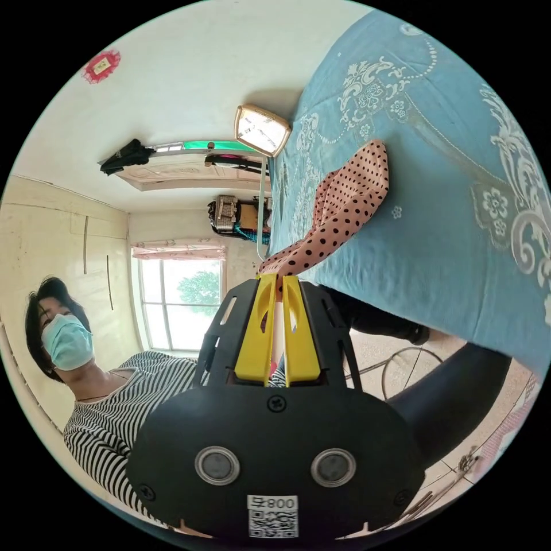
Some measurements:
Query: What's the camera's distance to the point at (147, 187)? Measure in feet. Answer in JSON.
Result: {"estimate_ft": 6.1}
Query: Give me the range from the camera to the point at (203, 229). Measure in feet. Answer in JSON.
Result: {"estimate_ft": 10.8}
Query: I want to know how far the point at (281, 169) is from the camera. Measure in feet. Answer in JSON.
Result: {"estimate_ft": 3.3}
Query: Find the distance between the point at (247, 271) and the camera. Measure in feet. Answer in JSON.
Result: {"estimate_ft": 12.1}
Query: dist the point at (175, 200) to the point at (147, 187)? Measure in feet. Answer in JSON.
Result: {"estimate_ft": 2.4}
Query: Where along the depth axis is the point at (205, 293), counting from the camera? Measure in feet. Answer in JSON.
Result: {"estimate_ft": 12.5}
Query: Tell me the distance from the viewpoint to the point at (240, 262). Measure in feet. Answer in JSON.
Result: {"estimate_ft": 11.8}
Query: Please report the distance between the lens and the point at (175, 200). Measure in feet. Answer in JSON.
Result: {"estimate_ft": 8.4}
